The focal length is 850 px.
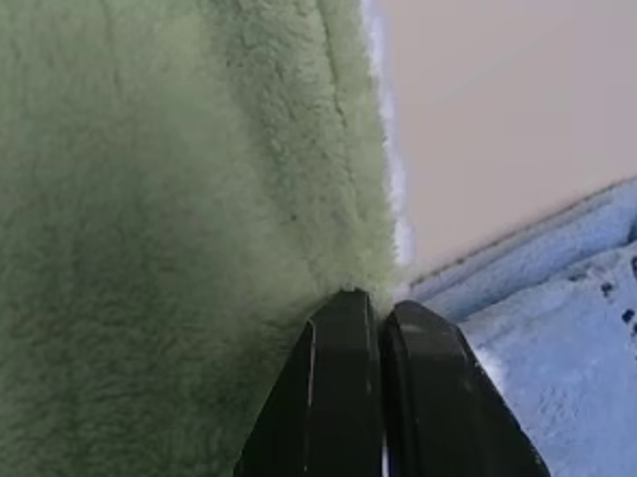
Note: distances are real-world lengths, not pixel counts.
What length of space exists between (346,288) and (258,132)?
30 mm

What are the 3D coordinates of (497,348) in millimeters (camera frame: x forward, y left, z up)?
(171, -36, -22)

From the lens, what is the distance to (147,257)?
13.9cm

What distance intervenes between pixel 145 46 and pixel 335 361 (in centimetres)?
6.0

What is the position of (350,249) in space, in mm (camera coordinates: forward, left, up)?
(145, -5, -2)

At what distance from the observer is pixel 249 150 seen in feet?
0.47

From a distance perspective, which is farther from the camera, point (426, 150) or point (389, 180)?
point (426, 150)

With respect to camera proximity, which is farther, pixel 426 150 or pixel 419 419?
pixel 426 150

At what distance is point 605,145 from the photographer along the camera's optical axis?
0.835 feet

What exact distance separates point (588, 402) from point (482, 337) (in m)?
0.04

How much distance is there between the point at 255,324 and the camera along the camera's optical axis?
0.481 ft

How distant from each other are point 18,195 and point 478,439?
0.252ft

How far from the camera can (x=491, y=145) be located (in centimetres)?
22.5

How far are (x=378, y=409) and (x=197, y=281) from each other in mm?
53

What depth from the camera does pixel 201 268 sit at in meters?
0.14

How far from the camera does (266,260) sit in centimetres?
14.6

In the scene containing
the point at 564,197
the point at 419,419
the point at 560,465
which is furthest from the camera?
the point at 564,197

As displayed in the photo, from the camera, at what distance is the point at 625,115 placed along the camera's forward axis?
0.847ft

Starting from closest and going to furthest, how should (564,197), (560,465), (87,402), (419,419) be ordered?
(419,419) → (87,402) → (560,465) → (564,197)

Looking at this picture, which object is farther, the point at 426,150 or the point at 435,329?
the point at 426,150

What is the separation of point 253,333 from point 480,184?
9.9 centimetres

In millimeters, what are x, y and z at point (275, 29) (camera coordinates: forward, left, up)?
(139, 7, 34)

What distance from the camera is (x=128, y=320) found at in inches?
5.49
